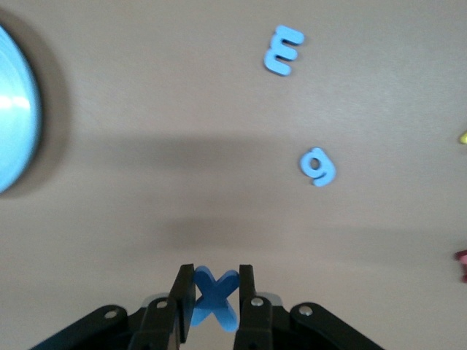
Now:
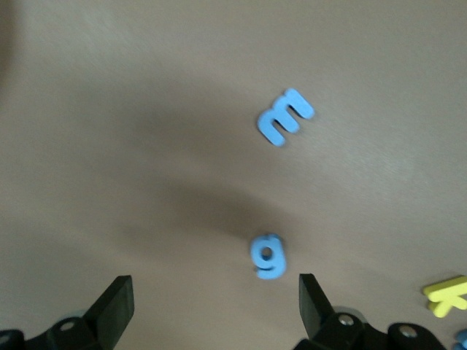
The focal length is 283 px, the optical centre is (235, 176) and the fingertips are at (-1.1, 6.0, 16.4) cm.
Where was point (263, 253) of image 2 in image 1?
[312, 165]
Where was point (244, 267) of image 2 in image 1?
[302, 184]
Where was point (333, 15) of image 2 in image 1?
out of view
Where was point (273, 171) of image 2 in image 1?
[292, 97]
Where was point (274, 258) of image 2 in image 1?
[323, 165]
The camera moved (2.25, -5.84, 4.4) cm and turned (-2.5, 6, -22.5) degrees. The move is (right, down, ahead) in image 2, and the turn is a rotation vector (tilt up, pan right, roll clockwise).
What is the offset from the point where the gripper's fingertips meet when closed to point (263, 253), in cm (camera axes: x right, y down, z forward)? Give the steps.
Same point in image 1: (312, 165)
Lens distortion: small
With the camera's turn undone = (312, 165) rotated by (2.5, -6, 22.5) degrees = (282, 177)
Parallax in y = 177 - 253 = -76 px
Pixels from centre = 177 - 176 = 1 px
Depth = (focal length * move down - pixels from centre * move ahead) / parallax = (283 * (-5.84) - 1 * 4.4) / (-76) = (-1652.72 - 4.4) / (-76) = -1657.12 / (-76) = 21.8 cm
Right of the camera = (x - centre x) * depth / focal length = (263 - 235) * 21.8 / 283 = 2.2 cm
Down from the camera = (y - centre y) * depth / focal length = (253 - 176) * 21.8 / 283 = 5.9 cm
Offset = (right, down, depth) - fingertips = (2.2, 5.9, 21.8) - (-1.1, 6.0, 16.4) = (3.3, -0.1, 5.4) cm
Would closing now pinch that exact spot? no
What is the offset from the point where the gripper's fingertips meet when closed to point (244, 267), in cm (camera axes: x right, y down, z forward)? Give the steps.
Same point in image 1: (302, 184)
Lens distortion: small
With the camera's turn undone = (302, 184) rotated by (2.5, -6, 22.5) degrees = (266, 191)
Parallax in y = 191 - 267 = -76 px
Pixels from centre = 191 - 176 = 15 px
Depth = (focal length * move down - pixels from centre * move ahead) / parallax = (283 * (-5.84) - 15 * 4.4) / (-76) = (-1652.72 - 66) / (-76) = -1718.72 / (-76) = 22.6 cm
Right of the camera ≈ 0.8 cm
Down from the camera ≈ 7.4 cm
Offset = (right, down, depth) - fingertips = (0.8, 7.4, 22.6) - (-1.1, 6.0, 16.4) = (1.9, 1.4, 6.2) cm
Would closing now pinch that exact spot? no
